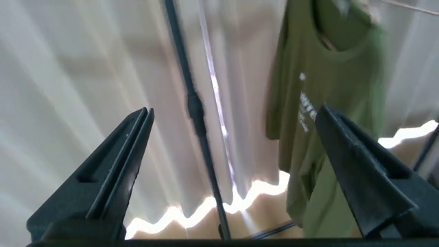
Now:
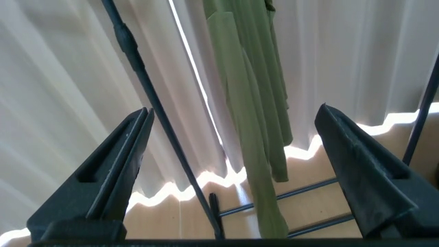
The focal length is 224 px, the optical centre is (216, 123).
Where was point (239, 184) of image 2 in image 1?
[245, 210]
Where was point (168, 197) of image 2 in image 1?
[172, 223]
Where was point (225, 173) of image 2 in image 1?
[231, 199]
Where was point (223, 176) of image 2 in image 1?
[229, 203]
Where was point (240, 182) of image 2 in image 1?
[246, 208]
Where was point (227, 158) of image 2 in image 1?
[234, 185]
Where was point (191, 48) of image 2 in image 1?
[219, 84]
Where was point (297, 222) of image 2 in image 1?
out of view
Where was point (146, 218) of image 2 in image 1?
out of view
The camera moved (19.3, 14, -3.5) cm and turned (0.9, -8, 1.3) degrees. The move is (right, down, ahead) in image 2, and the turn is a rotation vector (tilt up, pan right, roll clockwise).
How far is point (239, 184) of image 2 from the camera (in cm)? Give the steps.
In image 1: (245, 210)
Lens distortion: small
Corrected for the turn = (245, 210) rotated by (-0.9, 8, -1.3) degrees = (280, 216)
Disparity in x = 280 - 239 = 41 px
Pixels from centre = 280 - 216 = 64 px
Depth = (focal length * move right - pixels from centre * move ahead) / disparity = (224 * 19.3 - 64 * (-3.5)) / 41 = (4323.2 - (-224)) / 41 = 4547.2 / 41 = 110.9 cm
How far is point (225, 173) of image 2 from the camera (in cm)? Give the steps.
In image 1: (231, 199)
Lens distortion: small
Corrected for the turn = (231, 199) rotated by (-0.9, 8, -1.3) degrees = (265, 204)
Disparity in x = 265 - 225 = 40 px
Pixels from centre = 265 - 216 = 49 px
Depth = (focal length * move right - pixels from centre * move ahead) / disparity = (224 * 19.3 - 49 * (-3.5)) / 40 = (4323.2 - (-171.5)) / 40 = 4494.7 / 40 = 112.4 cm
